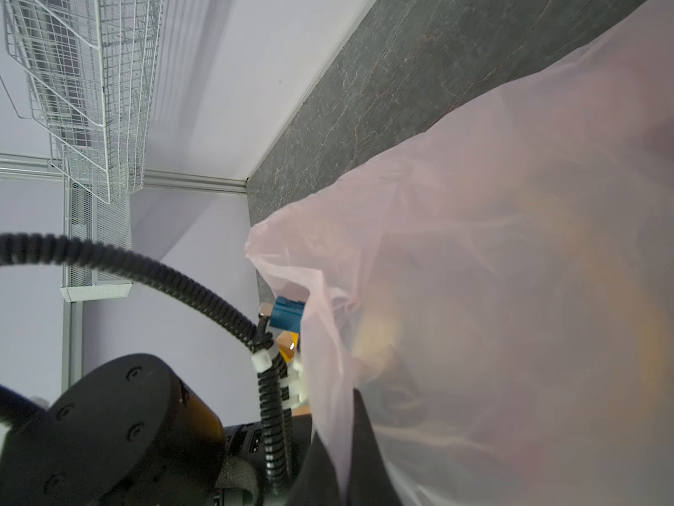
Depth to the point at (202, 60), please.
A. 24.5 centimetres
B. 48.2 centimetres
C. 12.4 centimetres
B
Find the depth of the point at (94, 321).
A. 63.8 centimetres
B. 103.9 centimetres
A
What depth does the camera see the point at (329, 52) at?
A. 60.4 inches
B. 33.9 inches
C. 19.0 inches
C
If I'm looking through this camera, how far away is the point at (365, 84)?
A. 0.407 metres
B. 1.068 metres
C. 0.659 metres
A
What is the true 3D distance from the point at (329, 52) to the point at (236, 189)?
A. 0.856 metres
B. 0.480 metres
B
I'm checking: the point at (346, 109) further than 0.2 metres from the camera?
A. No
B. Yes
B
